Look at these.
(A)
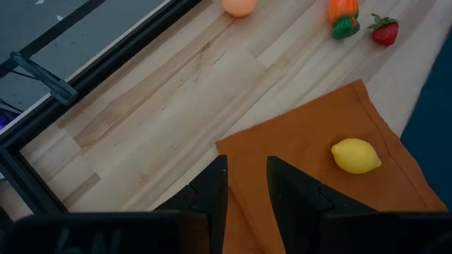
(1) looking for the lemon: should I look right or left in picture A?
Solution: Right.
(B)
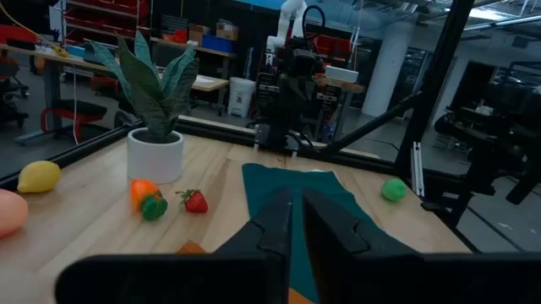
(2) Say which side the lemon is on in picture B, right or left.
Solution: Left.
